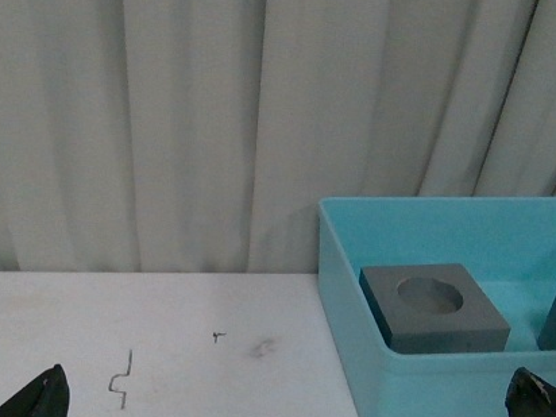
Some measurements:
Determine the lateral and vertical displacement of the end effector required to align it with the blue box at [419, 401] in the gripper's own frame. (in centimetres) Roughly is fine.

12 centimetres right and 19 centimetres down

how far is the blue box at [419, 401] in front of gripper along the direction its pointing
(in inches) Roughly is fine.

7 inches

